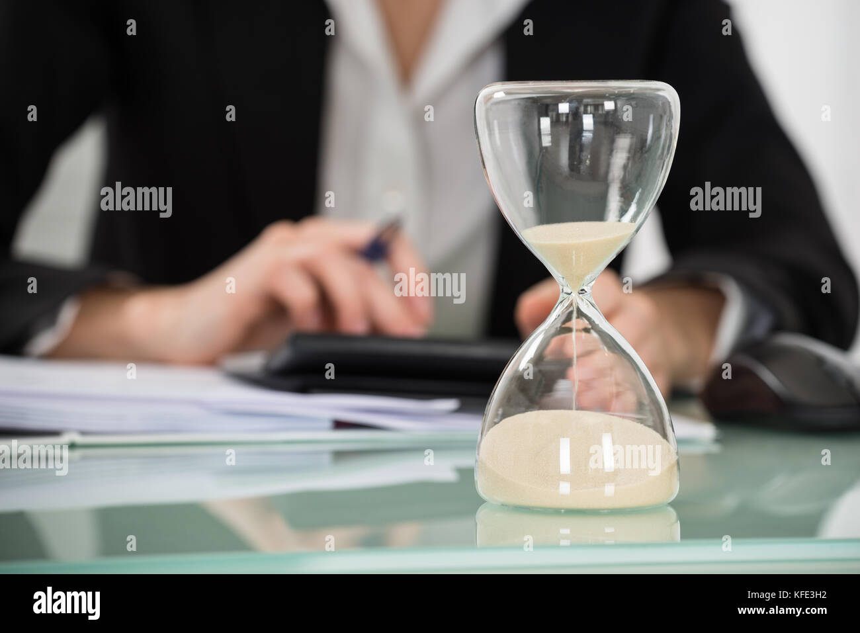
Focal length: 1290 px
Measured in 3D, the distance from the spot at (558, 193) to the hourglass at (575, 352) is 5.5 cm.
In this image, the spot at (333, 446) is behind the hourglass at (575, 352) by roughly 7.7 cm.
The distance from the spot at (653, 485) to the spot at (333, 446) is 14.3 cm.
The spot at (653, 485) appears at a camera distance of 42.4 cm.
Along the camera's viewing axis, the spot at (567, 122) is 41.7 cm out.
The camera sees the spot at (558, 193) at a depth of 42.1 cm.
